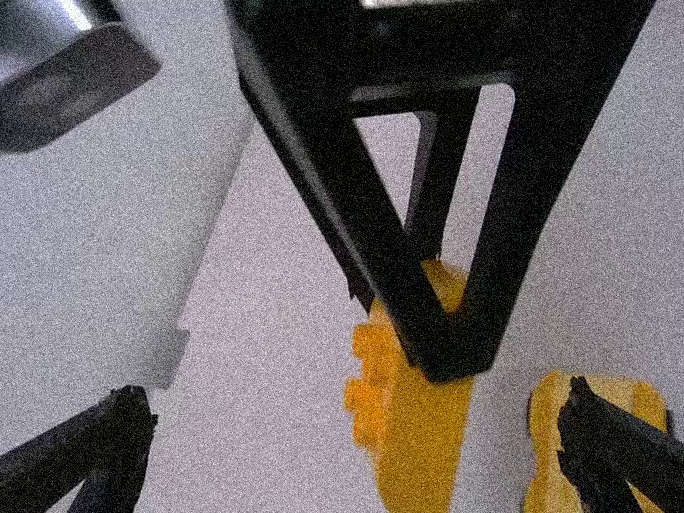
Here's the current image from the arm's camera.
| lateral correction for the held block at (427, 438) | right |
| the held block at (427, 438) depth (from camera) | 0.10 metres |
